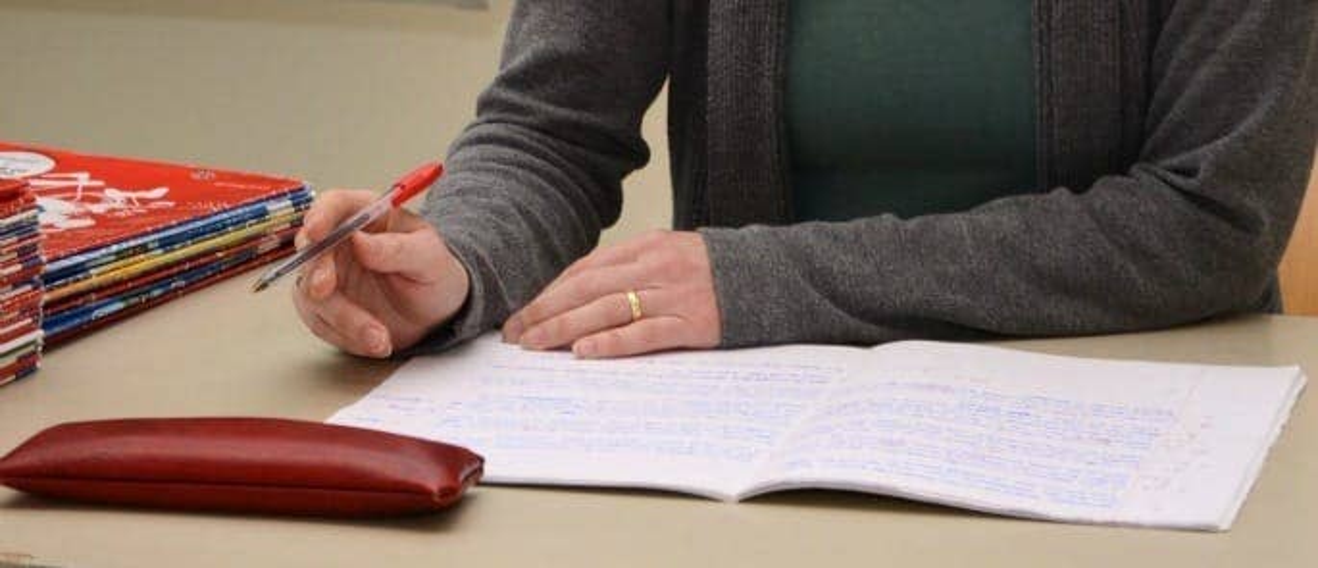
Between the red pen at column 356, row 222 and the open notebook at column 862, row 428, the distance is 0.9 ft.
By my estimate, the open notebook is 4.3 ft from the camera.
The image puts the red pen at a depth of 4.7 ft.
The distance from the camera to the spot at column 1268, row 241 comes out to 5.1 ft.
